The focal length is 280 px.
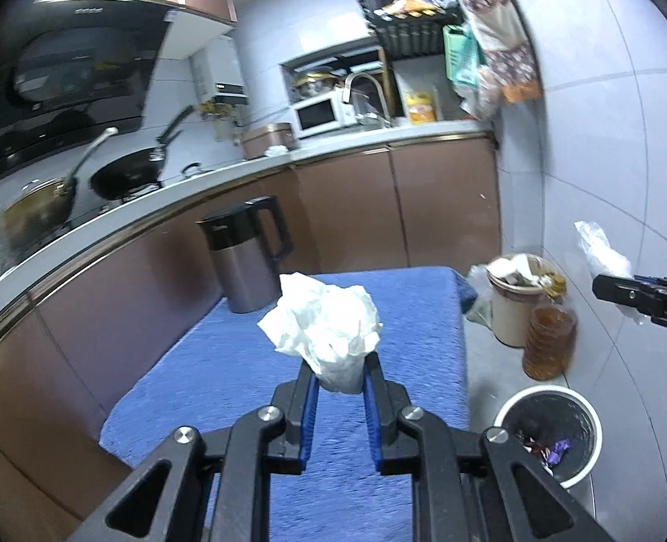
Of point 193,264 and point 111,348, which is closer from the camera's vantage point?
point 111,348

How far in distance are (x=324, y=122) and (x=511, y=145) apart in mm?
1160

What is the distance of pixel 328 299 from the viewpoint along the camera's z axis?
0.13 meters

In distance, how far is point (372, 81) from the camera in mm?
1280

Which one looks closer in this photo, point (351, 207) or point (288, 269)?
point (288, 269)

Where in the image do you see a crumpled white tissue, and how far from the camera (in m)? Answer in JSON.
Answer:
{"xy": [325, 328], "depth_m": 0.122}

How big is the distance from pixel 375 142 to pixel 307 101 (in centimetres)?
78.4

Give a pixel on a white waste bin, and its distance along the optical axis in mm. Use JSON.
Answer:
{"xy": [548, 433], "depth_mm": 424}

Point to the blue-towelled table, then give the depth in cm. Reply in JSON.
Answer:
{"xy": [236, 367], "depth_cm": 45.7}

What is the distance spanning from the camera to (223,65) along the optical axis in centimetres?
130.0

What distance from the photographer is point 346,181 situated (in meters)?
1.21

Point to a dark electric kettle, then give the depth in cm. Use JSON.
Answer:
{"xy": [247, 257], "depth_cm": 60.9}

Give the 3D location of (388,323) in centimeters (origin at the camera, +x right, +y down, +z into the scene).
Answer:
(9.4, 9.1, 47.3)

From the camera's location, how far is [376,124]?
4.805ft

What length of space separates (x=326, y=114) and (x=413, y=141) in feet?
2.52

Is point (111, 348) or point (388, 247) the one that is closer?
point (111, 348)

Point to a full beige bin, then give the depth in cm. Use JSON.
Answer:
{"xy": [518, 299], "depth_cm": 75.8}

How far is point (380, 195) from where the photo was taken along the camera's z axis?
119.4 cm

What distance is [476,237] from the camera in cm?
113.9

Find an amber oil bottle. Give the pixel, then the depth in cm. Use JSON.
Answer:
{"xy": [548, 342], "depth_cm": 63.6}

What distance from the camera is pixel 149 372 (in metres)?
0.50

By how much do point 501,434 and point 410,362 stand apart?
333 millimetres

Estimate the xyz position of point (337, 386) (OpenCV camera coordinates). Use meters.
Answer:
(0.002, 0.050, 0.114)
